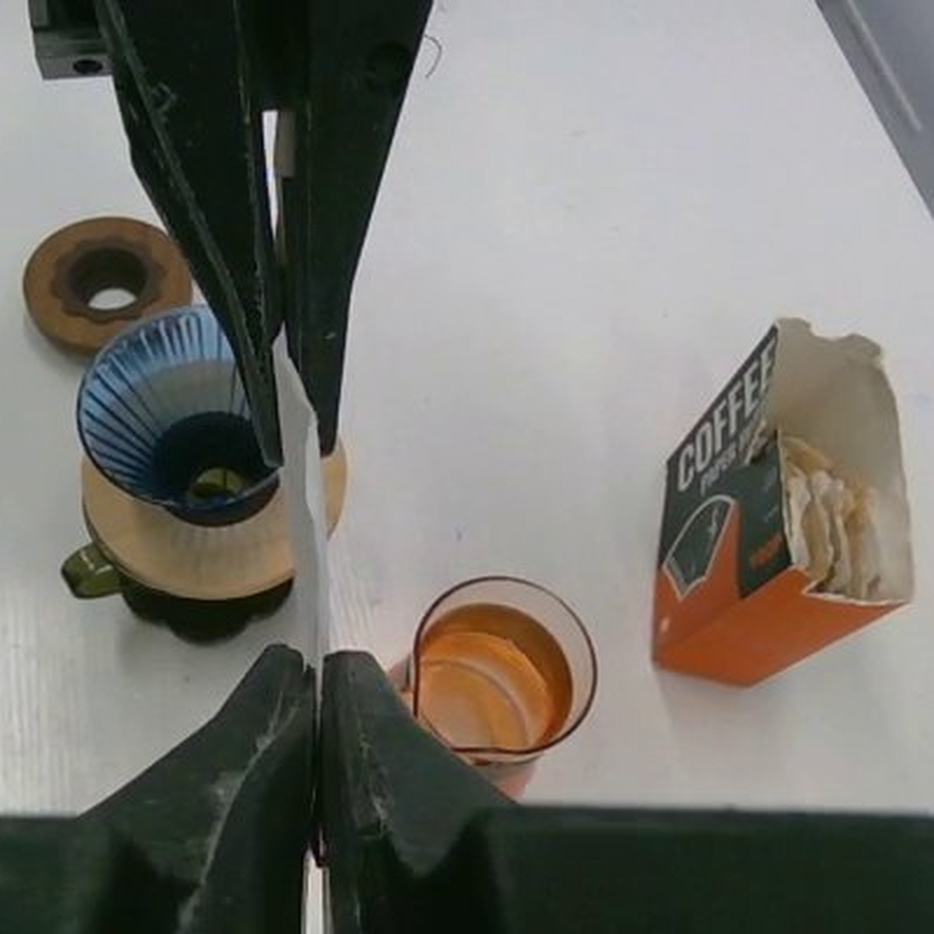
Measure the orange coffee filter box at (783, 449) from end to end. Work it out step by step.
Physical size ≈ 16.8 cm
Edge pixels: (783, 321), (783, 668)
Size in the image = 668 − 321 = 347 px
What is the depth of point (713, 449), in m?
0.480
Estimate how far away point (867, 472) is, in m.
0.415
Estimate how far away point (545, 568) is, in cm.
51.3
